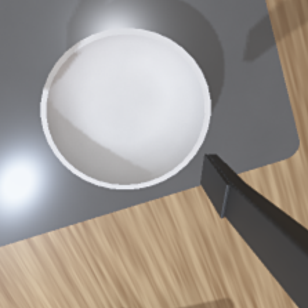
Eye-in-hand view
Q: Between pixel (275, 4) and pixel (279, 131), which is further from where the shot was taken?
A: pixel (279, 131)
Q: Of the two, pixel (156, 295) and the bowl near (126, 108), which is closest to the camera?
A: the bowl near (126, 108)
Q: distance from camera to pixel (56, 223)?
A: ~20.8 centimeters
Q: Which is farther from the spot the photo was taken from, pixel (116, 90) or pixel (119, 266)?
A: pixel (119, 266)
Q: I'd like the distance from the camera to pixel (147, 116).
A: ~17.7 centimeters
Q: how far pixel (116, 90) from the bowl near (126, 108)
A: ~1.3 centimeters
Q: How long would a straight line from pixel (279, 131) to pixel (119, 266) be?
A: ~14.9 centimeters
